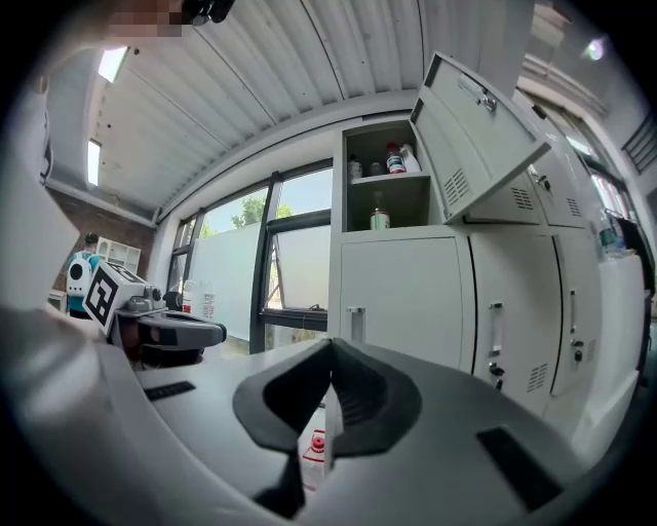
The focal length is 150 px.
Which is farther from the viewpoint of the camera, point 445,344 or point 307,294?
point 307,294

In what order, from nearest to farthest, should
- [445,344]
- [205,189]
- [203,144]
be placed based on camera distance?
1. [445,344]
2. [203,144]
3. [205,189]

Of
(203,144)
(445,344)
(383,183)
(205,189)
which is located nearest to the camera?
(445,344)

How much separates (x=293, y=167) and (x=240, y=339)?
76.72 inches

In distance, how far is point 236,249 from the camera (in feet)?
5.47

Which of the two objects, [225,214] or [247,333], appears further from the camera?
[225,214]

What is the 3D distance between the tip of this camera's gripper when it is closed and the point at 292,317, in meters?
1.16

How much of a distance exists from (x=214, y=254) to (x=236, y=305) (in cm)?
88.2

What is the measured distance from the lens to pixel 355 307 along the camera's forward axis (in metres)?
0.33

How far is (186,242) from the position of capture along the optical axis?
94.05 inches

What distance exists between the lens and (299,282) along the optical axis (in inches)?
54.36

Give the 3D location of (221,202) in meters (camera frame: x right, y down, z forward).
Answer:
(-1.671, -0.924, 2.009)

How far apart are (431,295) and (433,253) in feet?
0.29

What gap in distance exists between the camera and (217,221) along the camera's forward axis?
2.02 metres

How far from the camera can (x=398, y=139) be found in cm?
48.4

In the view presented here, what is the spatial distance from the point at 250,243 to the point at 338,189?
1.48 meters

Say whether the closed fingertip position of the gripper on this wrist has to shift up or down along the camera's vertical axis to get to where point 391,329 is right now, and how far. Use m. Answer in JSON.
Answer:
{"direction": "down", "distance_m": 0.084}

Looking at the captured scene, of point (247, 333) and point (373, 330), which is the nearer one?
point (373, 330)

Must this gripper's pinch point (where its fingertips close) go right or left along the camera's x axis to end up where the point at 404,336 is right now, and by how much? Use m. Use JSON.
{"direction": "right", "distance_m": 0.160}

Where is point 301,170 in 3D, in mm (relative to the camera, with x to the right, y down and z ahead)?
(-314, -1012, 1526)

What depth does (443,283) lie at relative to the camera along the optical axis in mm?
278

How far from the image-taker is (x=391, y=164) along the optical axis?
1.607ft

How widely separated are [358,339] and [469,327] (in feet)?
0.77

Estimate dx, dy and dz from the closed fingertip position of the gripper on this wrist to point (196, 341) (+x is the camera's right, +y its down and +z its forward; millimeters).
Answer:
(-147, 37, 28)

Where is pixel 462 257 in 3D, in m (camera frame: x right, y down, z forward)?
(0.282, -0.012, 0.272)

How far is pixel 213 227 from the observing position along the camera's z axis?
2.03 m

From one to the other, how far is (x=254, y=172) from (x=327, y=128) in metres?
0.98
